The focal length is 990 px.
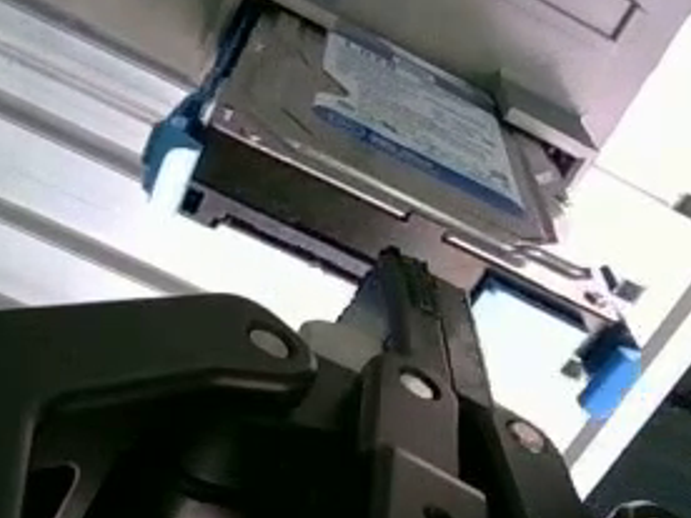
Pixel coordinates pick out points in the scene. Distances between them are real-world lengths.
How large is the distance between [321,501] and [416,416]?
1.5 cm

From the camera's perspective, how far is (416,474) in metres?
0.10

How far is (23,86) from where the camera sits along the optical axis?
1.197ft

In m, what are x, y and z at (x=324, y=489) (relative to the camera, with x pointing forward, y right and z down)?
(0.108, -0.002, 0.026)

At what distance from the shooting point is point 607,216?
0.38 m

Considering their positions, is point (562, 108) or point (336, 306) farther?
point (336, 306)

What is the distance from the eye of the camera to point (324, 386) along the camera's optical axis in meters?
0.12

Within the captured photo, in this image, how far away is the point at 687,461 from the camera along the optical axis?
1400mm

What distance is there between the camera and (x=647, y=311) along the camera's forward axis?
398 mm

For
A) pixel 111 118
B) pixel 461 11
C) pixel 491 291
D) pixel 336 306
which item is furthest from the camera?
pixel 336 306

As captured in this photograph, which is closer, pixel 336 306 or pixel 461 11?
pixel 461 11

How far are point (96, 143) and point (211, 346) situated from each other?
281mm

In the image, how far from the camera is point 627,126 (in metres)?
0.37

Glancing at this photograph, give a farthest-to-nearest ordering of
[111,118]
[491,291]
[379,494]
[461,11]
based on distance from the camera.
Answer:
1. [111,118]
2. [461,11]
3. [491,291]
4. [379,494]

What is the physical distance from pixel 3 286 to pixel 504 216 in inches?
9.30

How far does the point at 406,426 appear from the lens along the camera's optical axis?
0.11 metres

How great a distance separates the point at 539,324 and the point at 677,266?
192mm

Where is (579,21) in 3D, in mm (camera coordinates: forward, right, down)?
(338, 77, -77)

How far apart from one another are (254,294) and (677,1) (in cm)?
18.5

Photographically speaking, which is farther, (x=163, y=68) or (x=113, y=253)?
(x=113, y=253)

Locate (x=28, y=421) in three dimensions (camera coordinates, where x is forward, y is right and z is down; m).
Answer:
(0.084, -0.027, 0.014)

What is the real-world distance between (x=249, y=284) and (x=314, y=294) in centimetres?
2.6

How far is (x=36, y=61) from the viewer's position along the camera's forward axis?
14.25 inches
